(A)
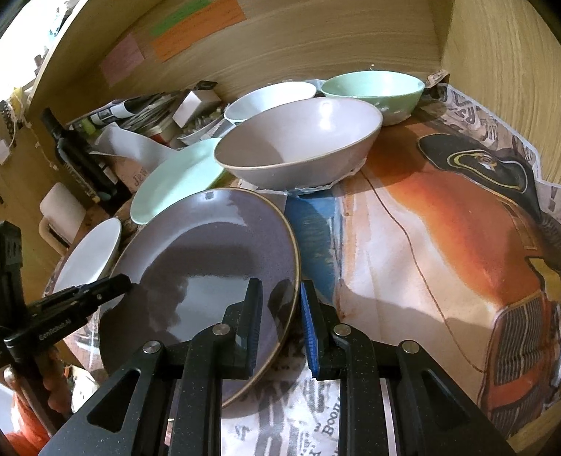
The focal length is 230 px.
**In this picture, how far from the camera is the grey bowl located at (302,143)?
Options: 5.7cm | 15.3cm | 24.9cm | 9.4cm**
24.9cm

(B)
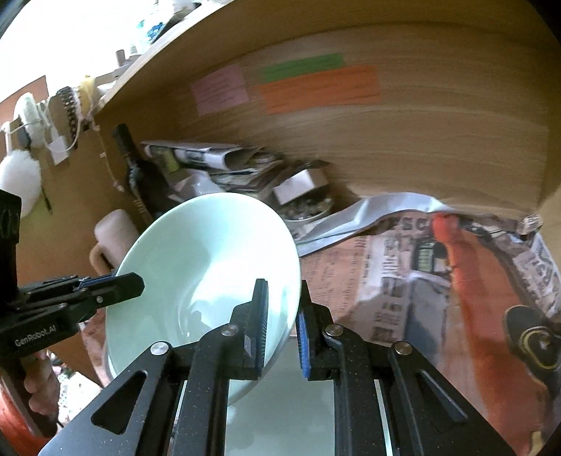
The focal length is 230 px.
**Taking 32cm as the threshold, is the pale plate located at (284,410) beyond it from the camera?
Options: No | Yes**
No

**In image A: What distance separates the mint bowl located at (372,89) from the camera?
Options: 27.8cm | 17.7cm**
27.8cm

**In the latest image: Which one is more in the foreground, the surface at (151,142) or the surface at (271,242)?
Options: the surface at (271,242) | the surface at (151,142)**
the surface at (271,242)

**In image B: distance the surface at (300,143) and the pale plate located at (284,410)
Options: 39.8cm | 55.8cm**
39.8cm

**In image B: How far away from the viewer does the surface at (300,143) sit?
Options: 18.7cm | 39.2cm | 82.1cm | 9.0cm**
39.2cm

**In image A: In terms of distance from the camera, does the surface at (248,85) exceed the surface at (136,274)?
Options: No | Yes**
Yes

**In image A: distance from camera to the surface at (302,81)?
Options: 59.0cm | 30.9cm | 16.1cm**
30.9cm

